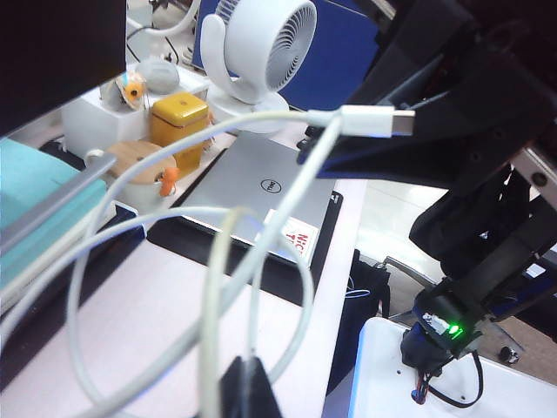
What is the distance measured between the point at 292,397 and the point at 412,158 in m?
0.400

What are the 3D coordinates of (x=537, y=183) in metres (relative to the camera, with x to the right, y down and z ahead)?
(0.101, -0.011, 0.160)

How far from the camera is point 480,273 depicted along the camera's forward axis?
483 millimetres

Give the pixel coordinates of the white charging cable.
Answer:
(261,261)

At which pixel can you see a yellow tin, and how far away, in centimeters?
(178, 117), 62.3 centimeters

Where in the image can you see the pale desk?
(157, 305)

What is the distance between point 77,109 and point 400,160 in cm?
61.4

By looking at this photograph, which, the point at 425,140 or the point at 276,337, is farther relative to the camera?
the point at 276,337

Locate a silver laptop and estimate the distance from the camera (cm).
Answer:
(261, 196), 70.6 cm

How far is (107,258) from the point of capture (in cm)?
52.2

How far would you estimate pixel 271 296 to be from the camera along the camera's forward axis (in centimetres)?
58.0

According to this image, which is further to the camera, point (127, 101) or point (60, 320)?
point (127, 101)

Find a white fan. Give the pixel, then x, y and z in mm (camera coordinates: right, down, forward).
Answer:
(261,52), at (-44, -284, 715)

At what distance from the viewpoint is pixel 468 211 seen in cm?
124.4

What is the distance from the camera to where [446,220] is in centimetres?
130.4

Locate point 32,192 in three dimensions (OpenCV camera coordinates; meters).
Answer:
(-0.302, -0.021, 0.473)

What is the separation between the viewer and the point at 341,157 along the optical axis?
5.58 inches

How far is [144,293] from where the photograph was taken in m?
0.528

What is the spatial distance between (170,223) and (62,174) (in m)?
0.173

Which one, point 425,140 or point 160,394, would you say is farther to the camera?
point 160,394

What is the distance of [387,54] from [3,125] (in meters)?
0.419

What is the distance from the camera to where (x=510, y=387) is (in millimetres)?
571
